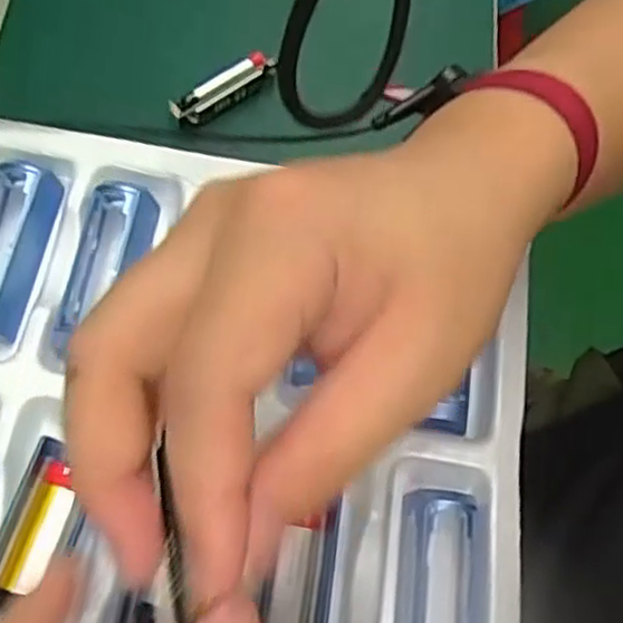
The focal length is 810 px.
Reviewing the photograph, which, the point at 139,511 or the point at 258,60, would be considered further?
the point at 258,60

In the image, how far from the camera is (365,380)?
191mm

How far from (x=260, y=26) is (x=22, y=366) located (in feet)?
1.380

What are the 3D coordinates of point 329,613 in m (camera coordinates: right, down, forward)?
(0.007, 0.110, 0.300)

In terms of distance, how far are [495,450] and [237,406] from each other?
185mm

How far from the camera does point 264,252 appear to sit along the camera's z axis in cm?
17.0

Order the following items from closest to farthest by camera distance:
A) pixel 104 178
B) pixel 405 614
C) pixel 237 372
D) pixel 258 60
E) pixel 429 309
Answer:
1. pixel 237 372
2. pixel 429 309
3. pixel 405 614
4. pixel 104 178
5. pixel 258 60

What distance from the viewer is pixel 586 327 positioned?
0.723 metres

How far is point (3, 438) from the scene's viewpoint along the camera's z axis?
0.314 m

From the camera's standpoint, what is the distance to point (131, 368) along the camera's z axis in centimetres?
18.0

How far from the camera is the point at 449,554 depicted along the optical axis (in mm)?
305

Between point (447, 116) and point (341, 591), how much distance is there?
0.174 m

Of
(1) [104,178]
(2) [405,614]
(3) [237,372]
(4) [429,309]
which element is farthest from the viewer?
(1) [104,178]

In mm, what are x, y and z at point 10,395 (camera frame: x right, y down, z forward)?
(-119, 33, 320)

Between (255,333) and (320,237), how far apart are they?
0.025m

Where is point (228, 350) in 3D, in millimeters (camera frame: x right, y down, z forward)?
(-17, 8, 167)

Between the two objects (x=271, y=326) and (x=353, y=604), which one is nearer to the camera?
(x=271, y=326)

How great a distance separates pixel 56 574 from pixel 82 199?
19.8cm

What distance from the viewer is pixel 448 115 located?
0.836ft

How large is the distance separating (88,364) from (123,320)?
1.2 centimetres

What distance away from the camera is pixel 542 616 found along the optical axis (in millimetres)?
361

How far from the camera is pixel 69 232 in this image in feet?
1.153

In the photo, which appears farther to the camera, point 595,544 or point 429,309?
point 595,544
